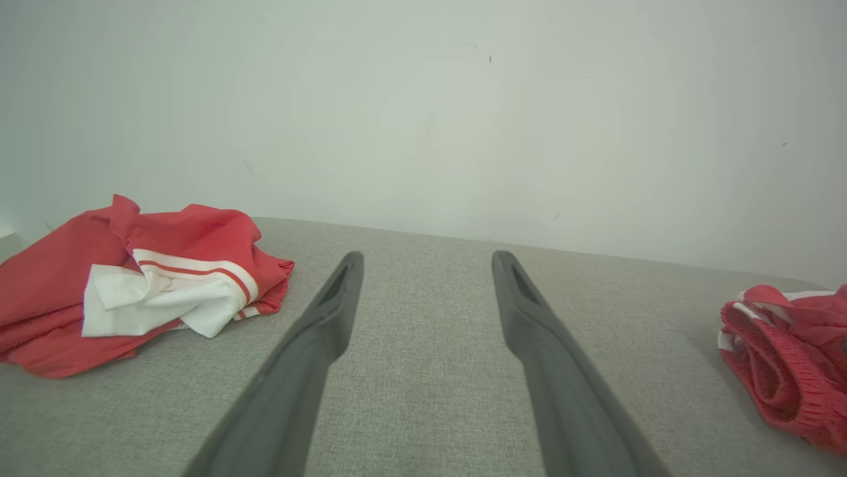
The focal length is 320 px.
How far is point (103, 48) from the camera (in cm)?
49.8
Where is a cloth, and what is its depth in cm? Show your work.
Position in the image: (157, 269)
Endpoints: (115, 195), (153, 336)
Apparent size = sqrt((153 - 115)^2 + (336 - 195)^2) = 146 px
Actual size ≈ 11.1 cm
Distance from the camera = focal length * actual size / apparent size = 320 * 11.1 / 146 = 24.3 cm
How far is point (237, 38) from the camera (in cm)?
49.4
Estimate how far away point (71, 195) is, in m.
0.607
